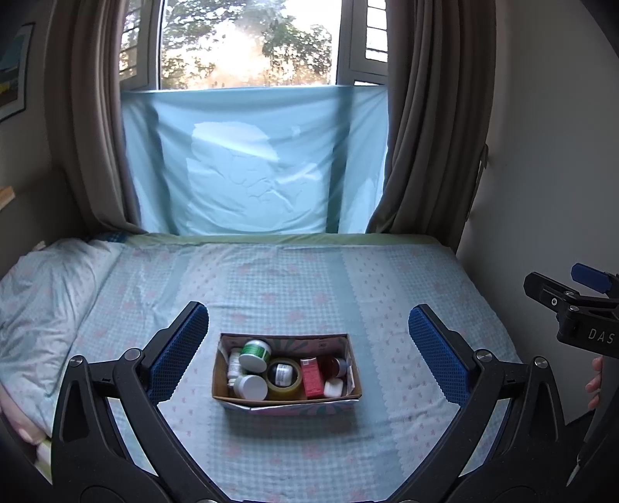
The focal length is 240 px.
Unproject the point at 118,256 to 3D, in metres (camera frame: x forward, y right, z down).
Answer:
(0.838, -0.873, 0.068)

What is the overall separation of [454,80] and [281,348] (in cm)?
101.7

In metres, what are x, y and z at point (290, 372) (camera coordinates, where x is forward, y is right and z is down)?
(0.497, -0.044, 0.304)

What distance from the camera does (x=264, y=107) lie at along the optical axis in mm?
869

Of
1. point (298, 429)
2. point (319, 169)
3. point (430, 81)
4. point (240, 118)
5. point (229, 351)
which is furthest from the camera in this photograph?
point (319, 169)

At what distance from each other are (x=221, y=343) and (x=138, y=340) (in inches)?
12.51

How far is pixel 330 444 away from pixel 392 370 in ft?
0.849

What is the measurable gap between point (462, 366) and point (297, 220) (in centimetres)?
113.4

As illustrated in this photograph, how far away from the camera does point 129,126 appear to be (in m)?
0.787

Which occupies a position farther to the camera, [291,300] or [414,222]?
[414,222]

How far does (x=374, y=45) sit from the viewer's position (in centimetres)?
70.7

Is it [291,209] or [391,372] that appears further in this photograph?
[291,209]

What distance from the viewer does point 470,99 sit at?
636 millimetres

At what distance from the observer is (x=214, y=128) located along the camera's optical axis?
0.896 metres

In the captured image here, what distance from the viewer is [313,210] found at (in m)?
1.160

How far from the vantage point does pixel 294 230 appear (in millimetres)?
1207

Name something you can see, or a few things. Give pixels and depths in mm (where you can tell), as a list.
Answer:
- pillow (43,294)
- small cardboard box (286,399)
- green-lidded jar (255,353): 479 mm
- red carton (311,377): 492 mm
- blue cloth (251,163): 1004 mm
- bed (310,278): 833 mm

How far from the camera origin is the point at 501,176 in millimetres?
706
